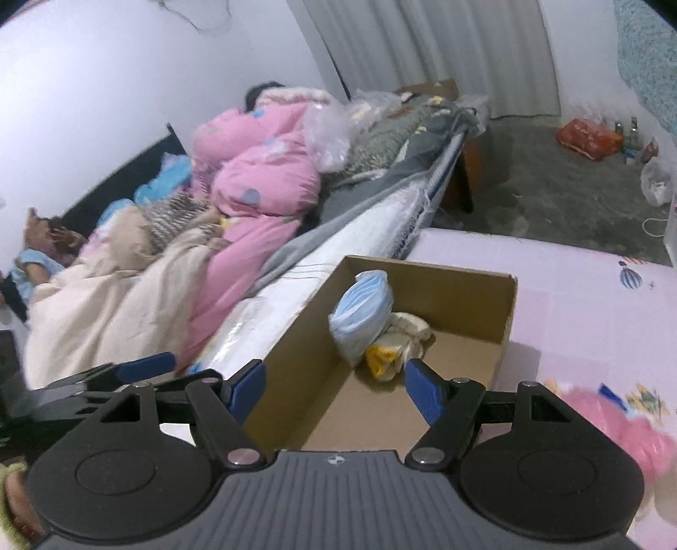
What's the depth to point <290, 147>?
72.9 centimetres
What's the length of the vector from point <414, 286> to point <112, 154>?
228.0 centimetres
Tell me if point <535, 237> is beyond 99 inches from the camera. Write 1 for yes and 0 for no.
0
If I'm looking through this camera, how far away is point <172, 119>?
194.0 centimetres
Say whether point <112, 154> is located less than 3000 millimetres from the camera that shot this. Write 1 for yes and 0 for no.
1
